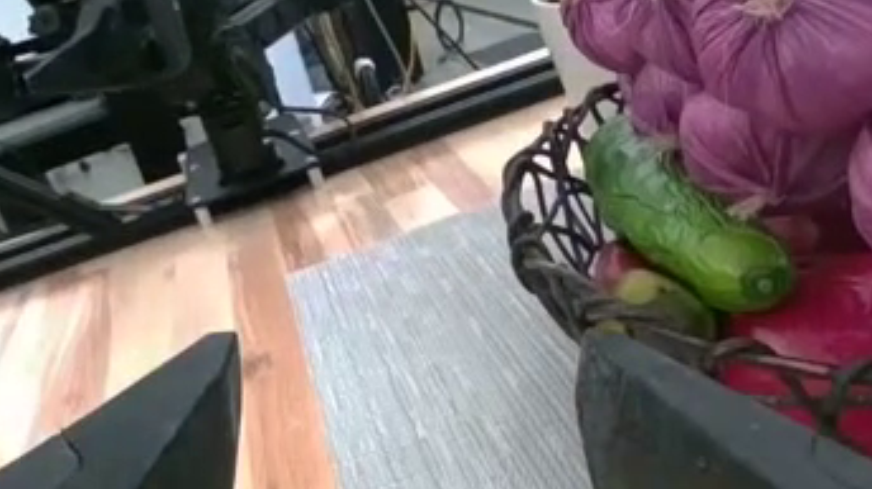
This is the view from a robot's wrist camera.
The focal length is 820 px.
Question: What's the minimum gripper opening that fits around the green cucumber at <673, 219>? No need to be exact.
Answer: 1 inch

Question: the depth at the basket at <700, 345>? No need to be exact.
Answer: 9 inches

